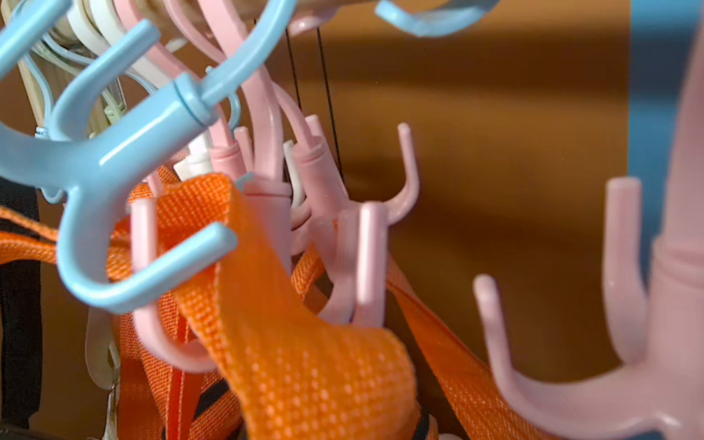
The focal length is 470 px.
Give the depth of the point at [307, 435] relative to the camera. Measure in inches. About 3.1 inches.
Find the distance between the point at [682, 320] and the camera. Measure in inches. About 3.4 inches.
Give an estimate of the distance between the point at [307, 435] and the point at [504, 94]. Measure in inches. About 10.6 inches.
